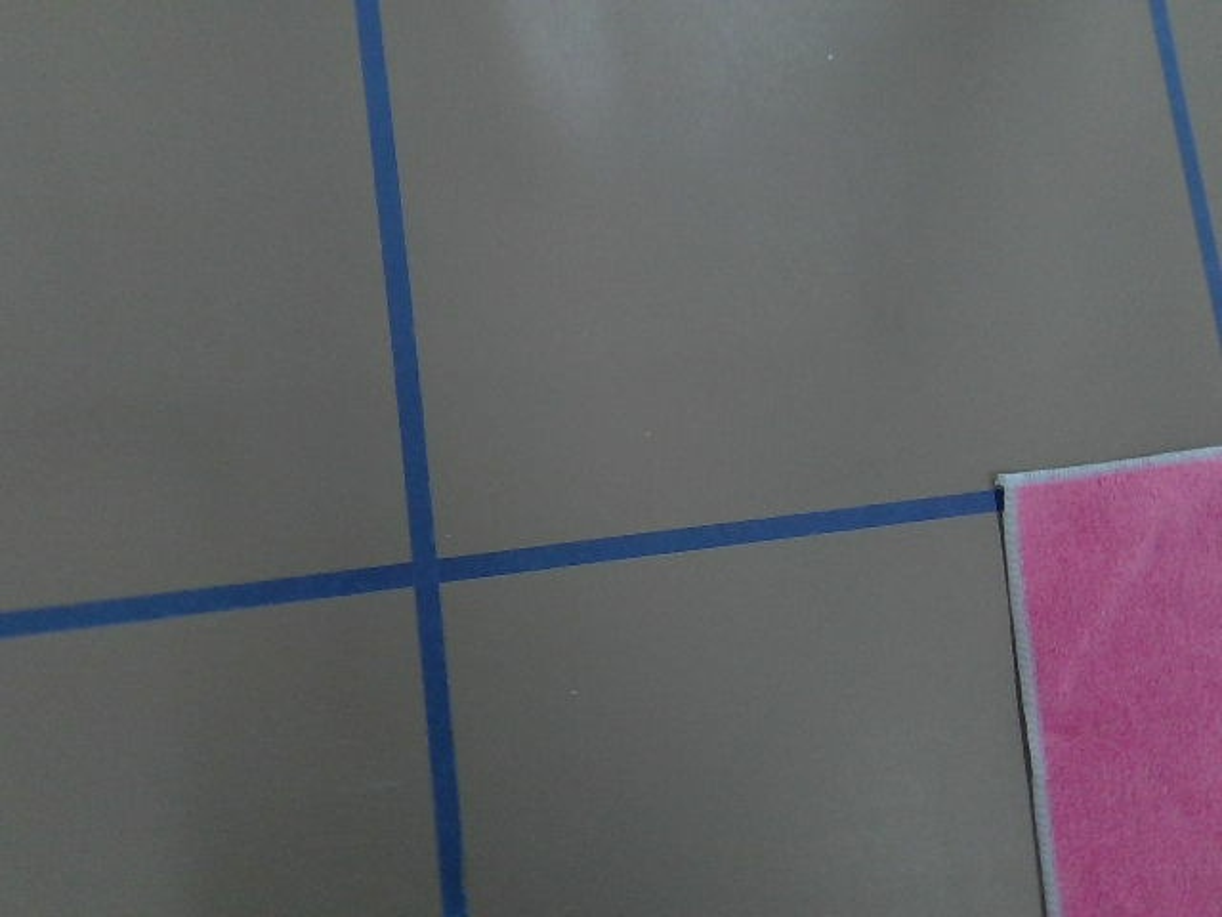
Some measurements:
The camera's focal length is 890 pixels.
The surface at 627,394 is 0.0 inches above the work surface.
